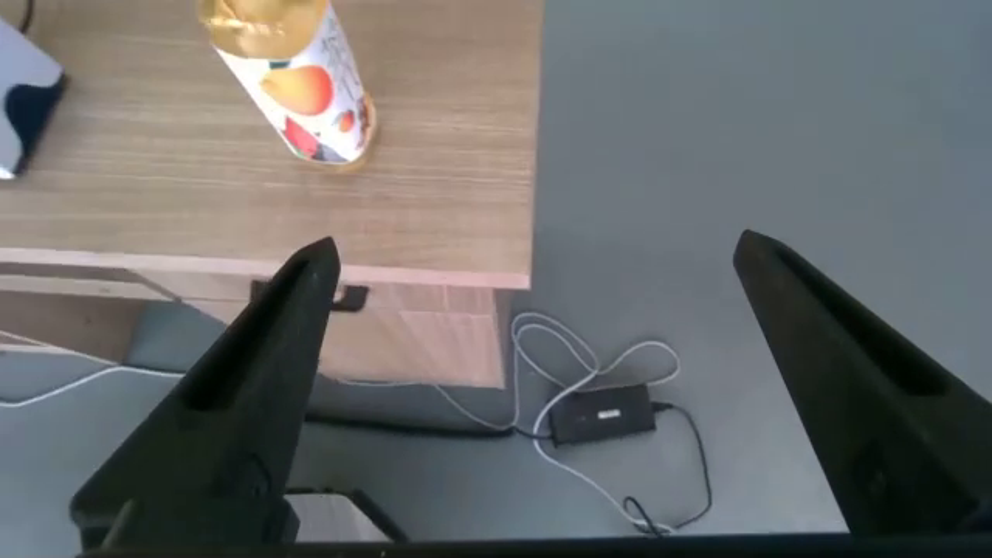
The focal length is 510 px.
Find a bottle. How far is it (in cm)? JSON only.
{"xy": [276, 37], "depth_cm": 25.6}
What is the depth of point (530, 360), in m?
1.083
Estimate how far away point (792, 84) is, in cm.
134.2
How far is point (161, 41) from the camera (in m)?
0.447
